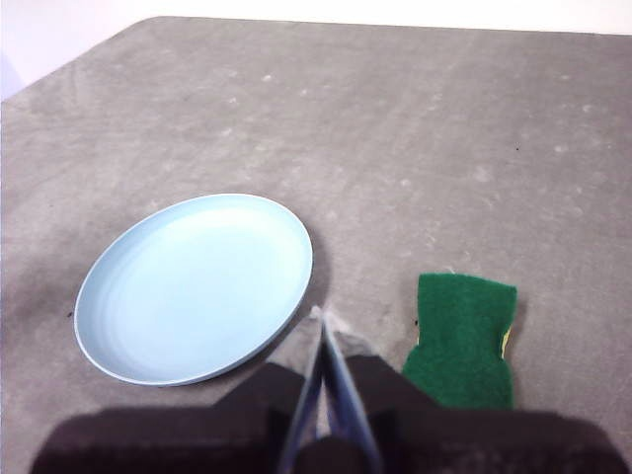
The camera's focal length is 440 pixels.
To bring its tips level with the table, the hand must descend 18.5 centimetres.
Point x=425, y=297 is 2.9 centimetres above the table.
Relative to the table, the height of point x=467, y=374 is 3.1 centimetres.
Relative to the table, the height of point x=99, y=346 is 2.0 centimetres.
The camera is 29.7 centimetres above the table.
